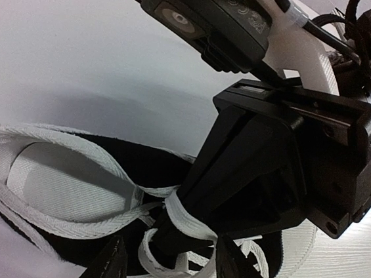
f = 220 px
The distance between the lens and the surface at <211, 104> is 0.219 m.
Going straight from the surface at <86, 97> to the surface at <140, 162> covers 0.097 m.
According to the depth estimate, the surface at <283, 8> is 0.068 m from the camera.
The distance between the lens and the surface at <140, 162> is 0.123 m.
